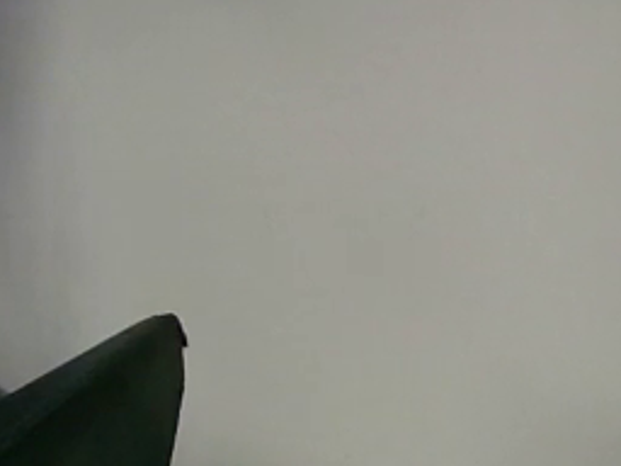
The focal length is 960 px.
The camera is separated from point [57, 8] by 69 centimetres.
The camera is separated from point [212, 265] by 57 centimetres.
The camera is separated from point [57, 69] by 70 centimetres.
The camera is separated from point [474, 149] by 41 centimetres.
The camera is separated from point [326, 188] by 48 centimetres.
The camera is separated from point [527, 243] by 39 centimetres.
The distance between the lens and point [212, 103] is 55 centimetres.
